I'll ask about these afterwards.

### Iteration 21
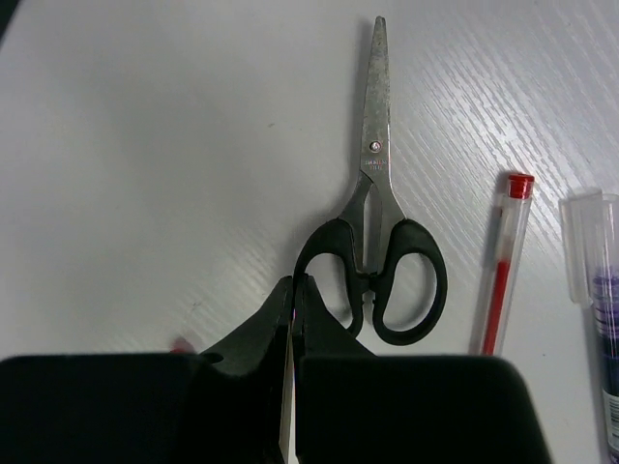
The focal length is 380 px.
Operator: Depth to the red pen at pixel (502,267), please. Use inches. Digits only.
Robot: 5.7
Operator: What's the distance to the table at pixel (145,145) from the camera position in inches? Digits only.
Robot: 5.7
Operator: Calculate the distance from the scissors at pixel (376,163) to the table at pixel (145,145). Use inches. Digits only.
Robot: 3.4

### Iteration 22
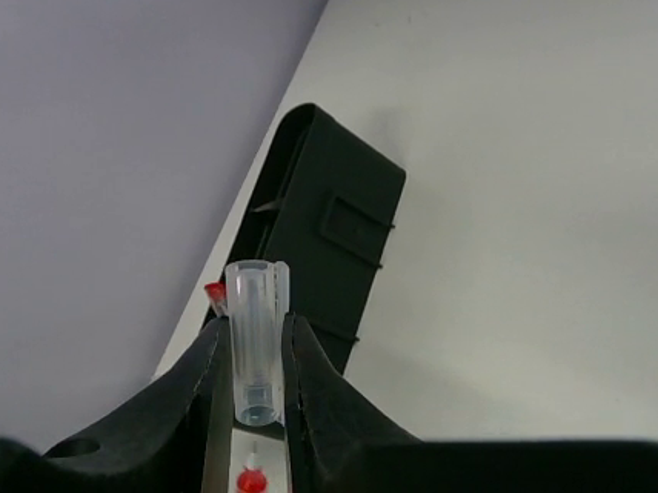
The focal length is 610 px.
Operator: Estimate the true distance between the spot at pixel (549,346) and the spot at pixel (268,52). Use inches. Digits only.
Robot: 20.8
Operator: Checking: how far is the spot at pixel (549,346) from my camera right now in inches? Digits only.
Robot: 13.3
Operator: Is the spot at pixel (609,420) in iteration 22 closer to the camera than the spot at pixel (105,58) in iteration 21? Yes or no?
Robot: No.
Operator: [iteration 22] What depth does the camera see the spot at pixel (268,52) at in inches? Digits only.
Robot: 28.9
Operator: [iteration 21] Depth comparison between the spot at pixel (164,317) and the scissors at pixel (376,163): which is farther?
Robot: spot at pixel (164,317)
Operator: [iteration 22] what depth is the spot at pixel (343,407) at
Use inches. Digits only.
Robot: 3.6
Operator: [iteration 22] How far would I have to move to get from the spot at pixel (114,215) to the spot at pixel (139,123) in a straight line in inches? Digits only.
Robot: 4.2
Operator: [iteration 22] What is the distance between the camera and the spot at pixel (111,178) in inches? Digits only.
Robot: 25.7
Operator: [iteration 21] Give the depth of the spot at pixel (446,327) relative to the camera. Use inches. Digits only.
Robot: 6.2
